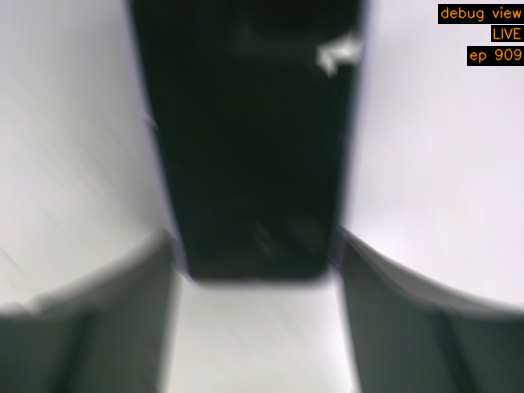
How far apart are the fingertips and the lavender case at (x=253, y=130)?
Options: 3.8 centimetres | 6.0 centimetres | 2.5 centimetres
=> 6.0 centimetres
